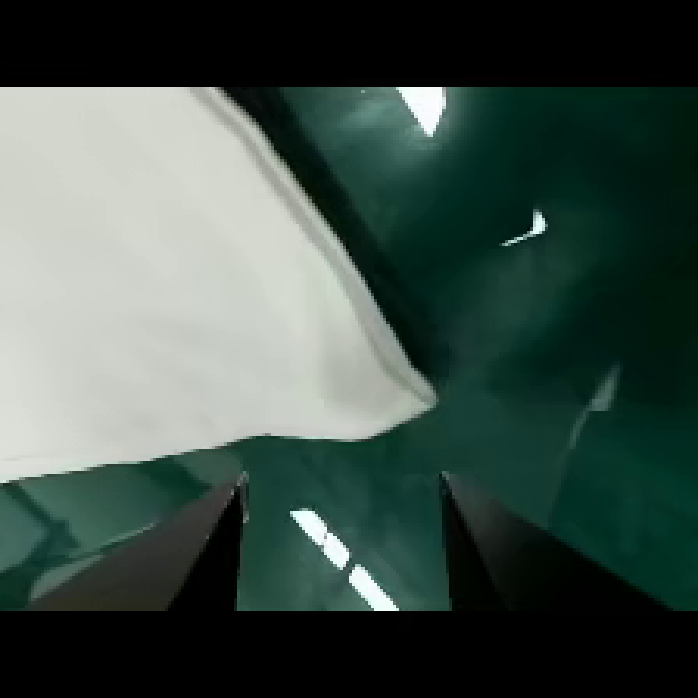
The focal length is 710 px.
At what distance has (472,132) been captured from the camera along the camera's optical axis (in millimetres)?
154

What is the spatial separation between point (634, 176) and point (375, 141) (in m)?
0.06

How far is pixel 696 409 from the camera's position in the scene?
17.8 cm

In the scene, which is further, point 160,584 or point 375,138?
point 375,138

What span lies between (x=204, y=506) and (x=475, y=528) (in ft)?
0.18

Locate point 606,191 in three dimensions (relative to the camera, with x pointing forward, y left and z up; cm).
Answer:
(15.2, -6.4, 4.2)

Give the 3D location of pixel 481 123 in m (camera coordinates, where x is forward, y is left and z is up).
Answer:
(0.152, -0.038, 0.056)

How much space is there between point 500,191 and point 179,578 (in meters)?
0.11

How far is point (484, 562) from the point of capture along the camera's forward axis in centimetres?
13.1

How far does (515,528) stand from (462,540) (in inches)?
0.61

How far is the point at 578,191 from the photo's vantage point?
154 millimetres

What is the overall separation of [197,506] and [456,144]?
9.6 cm

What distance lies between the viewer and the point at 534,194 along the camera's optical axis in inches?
6.20

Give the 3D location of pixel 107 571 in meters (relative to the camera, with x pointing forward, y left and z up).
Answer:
(0.117, 0.032, -0.030)

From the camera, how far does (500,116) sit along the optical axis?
5.91 inches

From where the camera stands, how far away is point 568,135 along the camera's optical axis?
0.15m

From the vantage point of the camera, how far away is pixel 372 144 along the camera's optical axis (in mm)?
164

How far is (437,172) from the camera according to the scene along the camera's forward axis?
0.16m

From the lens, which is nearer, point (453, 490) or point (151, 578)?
point (151, 578)

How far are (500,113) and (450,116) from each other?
10 mm
